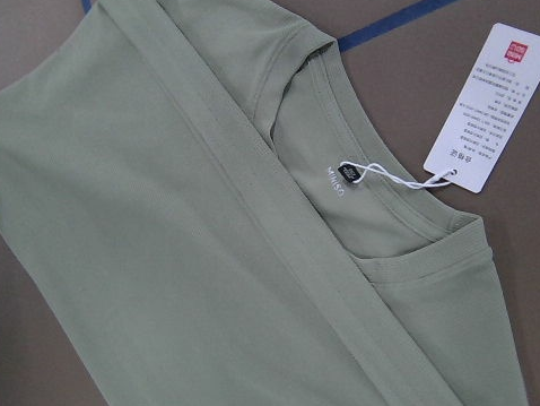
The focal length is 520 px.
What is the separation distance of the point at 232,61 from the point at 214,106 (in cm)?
3.8

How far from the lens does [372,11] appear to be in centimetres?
36.4

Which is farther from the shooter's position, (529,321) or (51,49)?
(51,49)

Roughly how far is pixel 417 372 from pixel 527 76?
0.670ft

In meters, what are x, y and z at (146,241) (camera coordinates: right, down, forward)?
(-0.108, 0.034, 0.458)

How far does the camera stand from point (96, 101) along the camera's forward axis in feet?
1.575

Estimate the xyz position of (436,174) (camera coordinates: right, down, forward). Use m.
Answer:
(0.111, -0.019, 0.348)

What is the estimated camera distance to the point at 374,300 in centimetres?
36.5

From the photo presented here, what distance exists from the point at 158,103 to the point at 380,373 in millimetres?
280

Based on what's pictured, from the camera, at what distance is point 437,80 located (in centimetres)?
34.6

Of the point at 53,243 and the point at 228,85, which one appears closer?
the point at 228,85

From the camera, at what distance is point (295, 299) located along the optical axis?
39.3 centimetres

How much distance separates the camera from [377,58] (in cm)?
36.4

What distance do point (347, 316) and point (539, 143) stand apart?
0.556 ft

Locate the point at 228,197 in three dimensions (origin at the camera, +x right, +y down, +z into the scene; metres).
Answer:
(-0.033, -0.004, 0.417)

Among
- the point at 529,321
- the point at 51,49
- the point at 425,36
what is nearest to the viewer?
the point at 529,321

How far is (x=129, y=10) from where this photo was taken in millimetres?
460

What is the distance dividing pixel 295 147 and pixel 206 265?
0.405 feet

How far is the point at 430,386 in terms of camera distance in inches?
13.76

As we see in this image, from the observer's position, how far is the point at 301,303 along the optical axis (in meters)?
0.391

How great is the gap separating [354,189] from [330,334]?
10.8cm

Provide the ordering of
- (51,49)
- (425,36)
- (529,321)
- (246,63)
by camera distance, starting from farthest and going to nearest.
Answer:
1. (51,49)
2. (246,63)
3. (425,36)
4. (529,321)

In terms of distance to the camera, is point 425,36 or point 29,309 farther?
point 29,309
